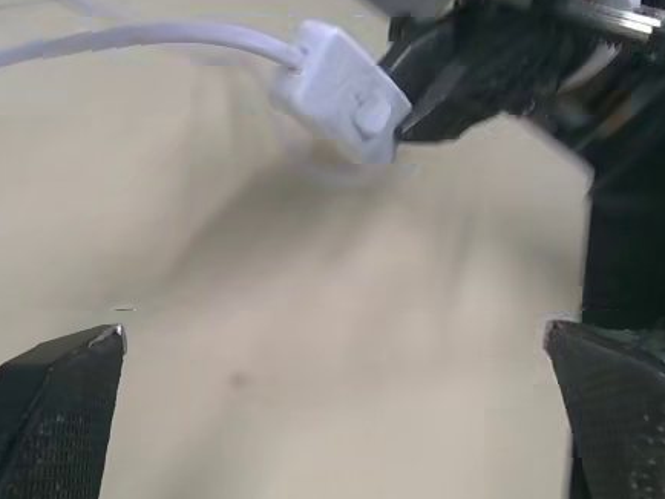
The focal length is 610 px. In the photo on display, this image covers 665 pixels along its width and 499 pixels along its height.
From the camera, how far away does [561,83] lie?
24.9cm

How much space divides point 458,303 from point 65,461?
30.0 cm

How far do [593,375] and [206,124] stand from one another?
0.288 m

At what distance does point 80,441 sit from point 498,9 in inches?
8.91

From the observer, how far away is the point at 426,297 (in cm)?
33.8

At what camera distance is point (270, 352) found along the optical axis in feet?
0.826

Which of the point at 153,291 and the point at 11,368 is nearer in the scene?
the point at 11,368

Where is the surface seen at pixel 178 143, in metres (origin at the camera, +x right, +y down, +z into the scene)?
(-0.081, -0.056, 0.317)

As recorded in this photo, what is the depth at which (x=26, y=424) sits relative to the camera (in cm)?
6.2

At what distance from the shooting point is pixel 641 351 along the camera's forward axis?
7.9cm

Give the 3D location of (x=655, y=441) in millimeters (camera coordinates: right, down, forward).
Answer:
(39, 23, 73)

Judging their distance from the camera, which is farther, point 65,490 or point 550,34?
point 550,34

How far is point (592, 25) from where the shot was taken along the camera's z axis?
232 mm

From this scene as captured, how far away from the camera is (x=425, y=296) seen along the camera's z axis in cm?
33.9

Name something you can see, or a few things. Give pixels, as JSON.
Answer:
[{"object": "thin white cord", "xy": [106, 39]}]

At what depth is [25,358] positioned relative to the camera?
2.95 inches

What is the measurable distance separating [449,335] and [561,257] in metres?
0.187
